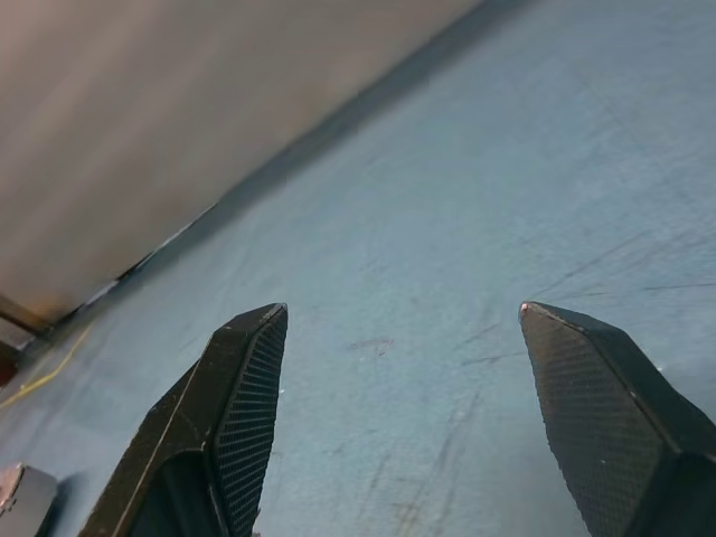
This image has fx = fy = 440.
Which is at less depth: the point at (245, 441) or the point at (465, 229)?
point at (245, 441)
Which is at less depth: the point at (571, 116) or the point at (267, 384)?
point at (267, 384)
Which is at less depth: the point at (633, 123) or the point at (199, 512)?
point at (199, 512)
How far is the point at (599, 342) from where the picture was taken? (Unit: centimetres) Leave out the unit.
7.4
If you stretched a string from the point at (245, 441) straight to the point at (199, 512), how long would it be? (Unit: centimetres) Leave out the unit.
1.3
